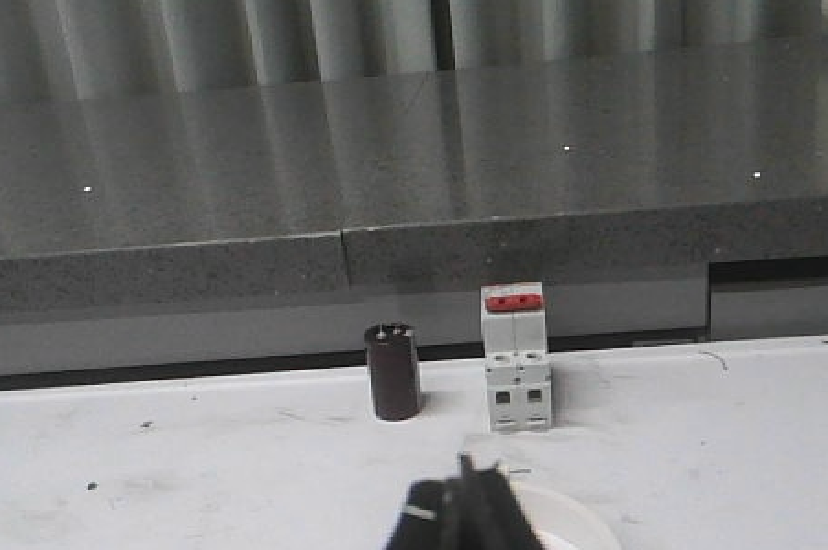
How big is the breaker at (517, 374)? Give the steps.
Actual size ≈ 8.1 cm
Edge pixels: (511, 285), (522, 428)
Size in the image = √((522 - 511)² + (428 - 285)²) = 143 px
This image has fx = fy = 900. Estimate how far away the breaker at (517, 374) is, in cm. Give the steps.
Distance from the camera = focal length × actual size / size in the image = 900 × 8.1 / 143 = 51.0 cm
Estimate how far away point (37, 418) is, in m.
0.580
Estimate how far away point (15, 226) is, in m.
0.647
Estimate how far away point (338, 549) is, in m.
0.431
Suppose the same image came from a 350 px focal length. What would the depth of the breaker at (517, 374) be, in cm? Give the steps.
Distance from the camera = focal length × actual size / size in the image = 350 × 8.1 / 143 = 19.8 cm
